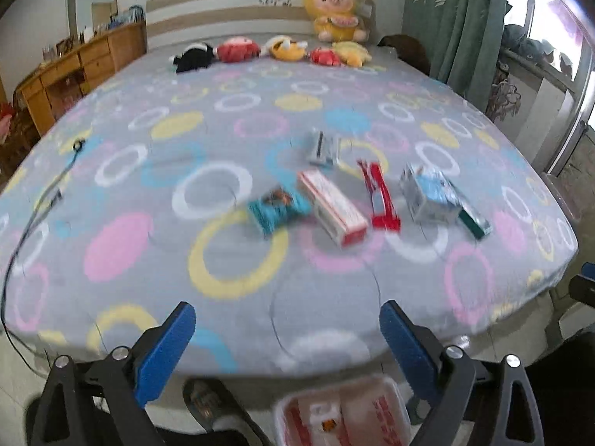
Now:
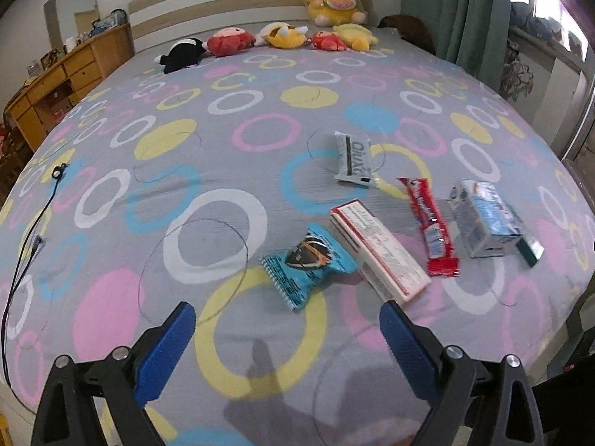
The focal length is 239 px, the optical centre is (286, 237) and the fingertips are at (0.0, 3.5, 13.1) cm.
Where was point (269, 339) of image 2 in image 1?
[244, 255]
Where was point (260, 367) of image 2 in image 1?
[234, 275]
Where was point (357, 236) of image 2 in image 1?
[314, 191]
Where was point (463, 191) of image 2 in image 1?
[409, 172]
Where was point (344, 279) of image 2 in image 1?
[304, 220]
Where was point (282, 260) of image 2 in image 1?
[259, 202]
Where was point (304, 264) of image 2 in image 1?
[273, 203]
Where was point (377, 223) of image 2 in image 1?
[331, 184]
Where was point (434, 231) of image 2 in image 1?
[379, 196]
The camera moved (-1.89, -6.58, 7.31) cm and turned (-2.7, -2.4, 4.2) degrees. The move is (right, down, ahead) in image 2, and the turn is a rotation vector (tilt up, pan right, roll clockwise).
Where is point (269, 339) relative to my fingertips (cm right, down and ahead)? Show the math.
In image 1: (244, 255)
Lens distortion: small
Without the rotation = (244, 255) rotated by (2.7, 2.4, -4.2) degrees = (255, 246)
Shift in y = 246 - 339 = -93 px
Pixels from centre = 246 - 237 = 9 px
Depth = (focal length × move down - pixels from centre × move ahead) / shift = (239 × (-6.58) - 9 × 7.31) / (-93) = (-1572.62 - 65.79) / (-93) = -1638.41 / (-93) = 17.6 cm
Right of the camera ≈ -1.4 cm
Down from the camera ≈ 8.1 cm
From the fingertips = (right, down, depth) - fingertips = (-1.4, 8.1, 17.6) - (0.0, 3.5, 13.1) = (-1.4, 4.6, 4.5) cm
Would closing now pinch that exact spot? no
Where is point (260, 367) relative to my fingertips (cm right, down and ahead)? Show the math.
In image 1: (234, 275)
Lens distortion: too large to triangulate
Estimated depth ≈ 15.5 cm
Right of the camera ≈ -1.9 cm
Down from the camera ≈ 9.4 cm
From the fingertips = (right, down, depth) - fingertips = (-1.9, 9.4, 15.5) - (0.0, 3.5, 13.1) = (-1.9, 5.9, 2.4) cm
Would closing now pinch that exact spot? no
